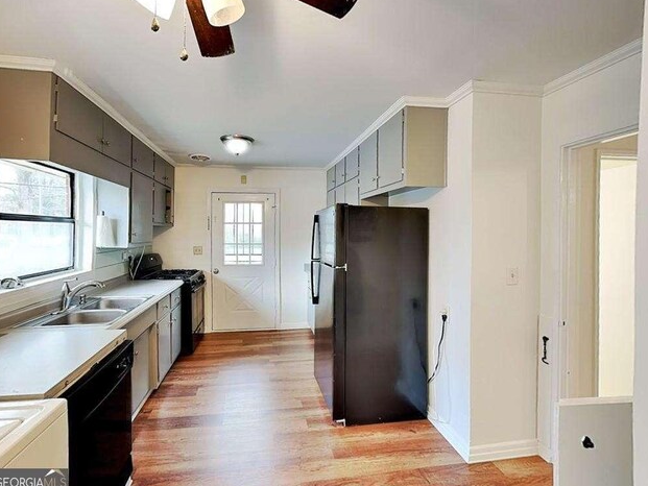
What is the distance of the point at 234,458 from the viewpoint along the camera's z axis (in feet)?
7.45

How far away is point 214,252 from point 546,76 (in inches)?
167

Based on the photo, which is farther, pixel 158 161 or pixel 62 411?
pixel 158 161

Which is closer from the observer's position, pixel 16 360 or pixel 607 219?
pixel 16 360

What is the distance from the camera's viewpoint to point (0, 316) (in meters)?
2.05

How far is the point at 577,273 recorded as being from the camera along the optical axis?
214cm

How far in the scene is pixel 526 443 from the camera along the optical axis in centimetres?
232

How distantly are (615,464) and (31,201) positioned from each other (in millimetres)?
3335

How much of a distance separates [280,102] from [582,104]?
1.86 m

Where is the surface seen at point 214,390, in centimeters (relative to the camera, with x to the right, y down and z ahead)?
(-98, 132, 323)

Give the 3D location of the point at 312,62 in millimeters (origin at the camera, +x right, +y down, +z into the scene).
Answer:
(-61, -964, 1929)

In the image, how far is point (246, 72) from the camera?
207cm

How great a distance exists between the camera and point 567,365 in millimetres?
2157

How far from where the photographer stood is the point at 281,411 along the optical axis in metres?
2.87

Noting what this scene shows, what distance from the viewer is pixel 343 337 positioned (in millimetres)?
2704

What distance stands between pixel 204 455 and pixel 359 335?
129 centimetres

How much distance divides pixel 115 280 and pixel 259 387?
1.81 m

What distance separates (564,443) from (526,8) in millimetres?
1570

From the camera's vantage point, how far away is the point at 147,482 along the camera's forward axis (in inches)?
80.4

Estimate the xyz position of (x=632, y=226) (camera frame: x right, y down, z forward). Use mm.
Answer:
(2420, -127, 2809)

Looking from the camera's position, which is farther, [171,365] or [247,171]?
[247,171]

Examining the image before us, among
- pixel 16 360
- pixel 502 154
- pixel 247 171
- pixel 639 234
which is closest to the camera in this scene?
pixel 639 234

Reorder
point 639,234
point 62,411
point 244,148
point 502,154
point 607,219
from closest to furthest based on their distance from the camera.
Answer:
point 639,234, point 62,411, point 502,154, point 607,219, point 244,148
